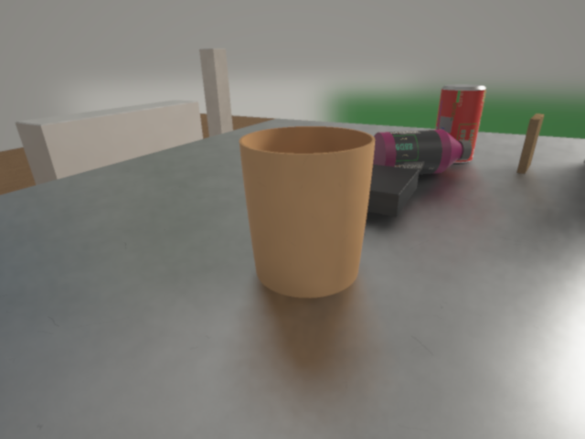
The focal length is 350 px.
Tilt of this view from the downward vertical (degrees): 65
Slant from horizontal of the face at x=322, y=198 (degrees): 88
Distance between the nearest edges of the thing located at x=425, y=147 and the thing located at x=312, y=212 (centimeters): 17
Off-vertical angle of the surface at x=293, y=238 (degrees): 3
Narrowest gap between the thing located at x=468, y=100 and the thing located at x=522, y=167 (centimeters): 7
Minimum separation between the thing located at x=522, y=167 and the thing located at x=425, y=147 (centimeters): 7
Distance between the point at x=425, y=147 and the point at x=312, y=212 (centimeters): 34
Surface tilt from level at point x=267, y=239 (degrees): 87
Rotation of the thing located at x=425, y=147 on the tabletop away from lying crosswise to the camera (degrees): 7
